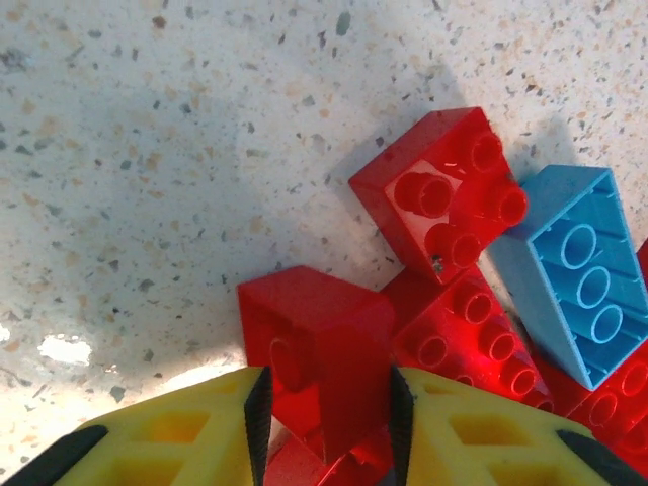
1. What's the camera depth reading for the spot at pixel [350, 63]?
about 9.7 cm
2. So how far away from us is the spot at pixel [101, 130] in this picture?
about 8.2 cm
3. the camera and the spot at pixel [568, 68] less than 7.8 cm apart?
no
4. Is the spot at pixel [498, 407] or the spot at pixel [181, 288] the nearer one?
the spot at pixel [498, 407]
